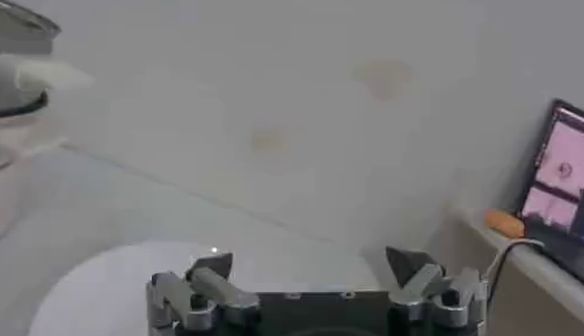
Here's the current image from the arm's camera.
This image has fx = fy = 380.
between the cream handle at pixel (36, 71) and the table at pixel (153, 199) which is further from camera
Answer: The table, it's more distant.
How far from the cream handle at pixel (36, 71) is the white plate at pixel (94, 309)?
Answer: It's about 20.5 centimeters.
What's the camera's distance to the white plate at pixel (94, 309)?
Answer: It's roughly 33.0 centimeters from the lens.
